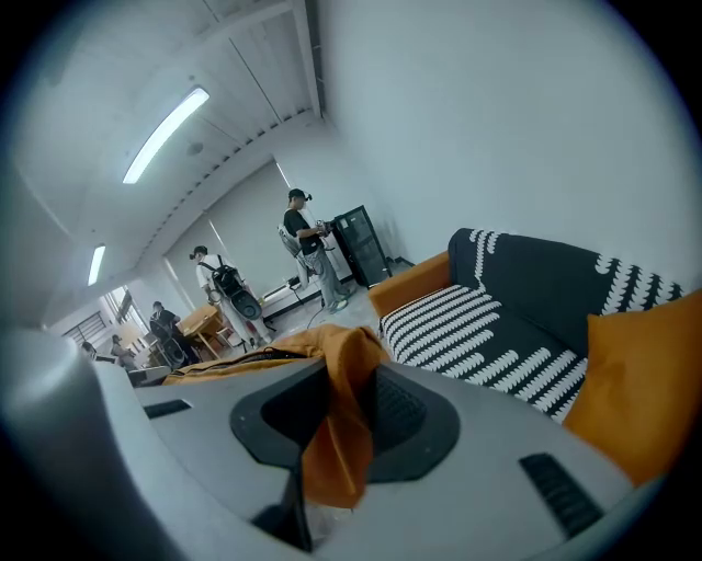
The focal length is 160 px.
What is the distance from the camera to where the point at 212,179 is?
2.191m

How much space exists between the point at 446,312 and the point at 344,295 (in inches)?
65.55

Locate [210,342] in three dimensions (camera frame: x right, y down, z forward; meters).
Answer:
(-2.745, 1.275, 2.567)

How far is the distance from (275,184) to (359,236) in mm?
1809

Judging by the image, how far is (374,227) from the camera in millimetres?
2555

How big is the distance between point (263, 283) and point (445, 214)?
3.109 meters

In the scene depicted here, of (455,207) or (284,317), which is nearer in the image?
(455,207)

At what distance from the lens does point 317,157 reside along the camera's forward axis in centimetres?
223.9

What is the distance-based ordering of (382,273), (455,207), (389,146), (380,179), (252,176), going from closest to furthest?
1. (455,207)
2. (389,146)
3. (380,179)
4. (382,273)
5. (252,176)

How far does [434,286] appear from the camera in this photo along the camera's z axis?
0.962 meters

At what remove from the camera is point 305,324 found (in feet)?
7.390

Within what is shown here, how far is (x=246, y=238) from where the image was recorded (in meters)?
2.720

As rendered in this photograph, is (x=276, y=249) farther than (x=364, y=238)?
Yes

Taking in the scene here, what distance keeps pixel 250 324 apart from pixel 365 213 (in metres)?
2.235

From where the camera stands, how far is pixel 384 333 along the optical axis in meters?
0.961

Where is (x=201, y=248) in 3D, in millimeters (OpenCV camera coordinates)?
(-2099, -408, 1867)

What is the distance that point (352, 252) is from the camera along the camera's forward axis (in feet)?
6.731
